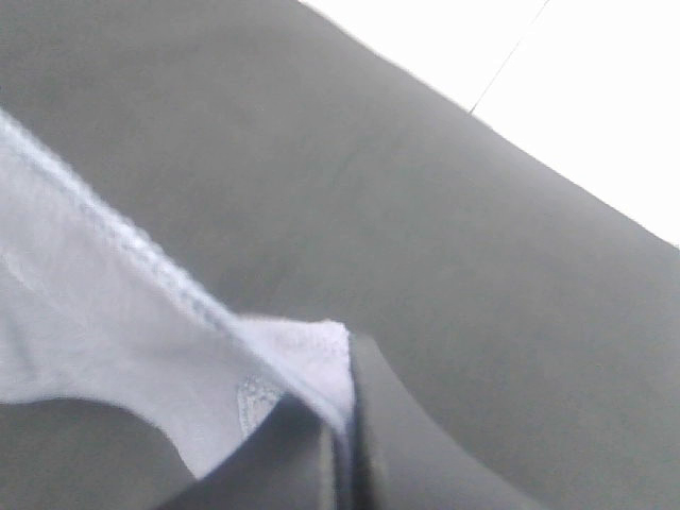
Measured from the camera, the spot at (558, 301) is 37 centimeters away.
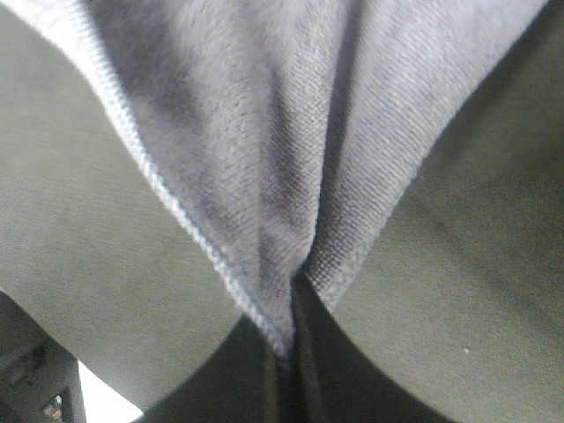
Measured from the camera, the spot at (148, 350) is 28 centimeters away.
